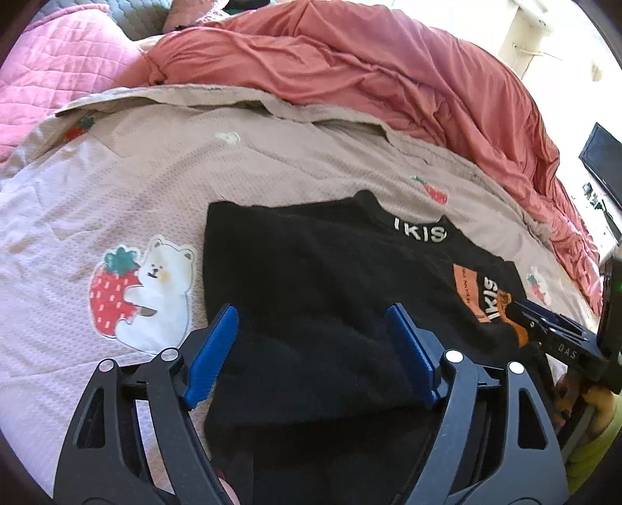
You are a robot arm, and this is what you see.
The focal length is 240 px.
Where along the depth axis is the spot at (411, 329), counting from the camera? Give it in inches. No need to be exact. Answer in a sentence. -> The distance from the camera to the spot at (411, 329) is 3 inches.
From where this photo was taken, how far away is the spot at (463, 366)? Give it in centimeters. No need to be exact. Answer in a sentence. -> From where the picture was taken, the spot at (463, 366) is about 6 centimeters away.
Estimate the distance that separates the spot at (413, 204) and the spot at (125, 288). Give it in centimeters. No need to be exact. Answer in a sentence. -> Between the spot at (413, 204) and the spot at (125, 288), the distance is 32 centimeters.
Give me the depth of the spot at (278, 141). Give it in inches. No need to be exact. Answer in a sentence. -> The spot at (278, 141) is at a depth of 12 inches.
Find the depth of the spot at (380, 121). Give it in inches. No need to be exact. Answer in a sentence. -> Along the camera's viewing axis, the spot at (380, 121) is 15 inches out.
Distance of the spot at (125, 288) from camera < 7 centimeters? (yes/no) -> No
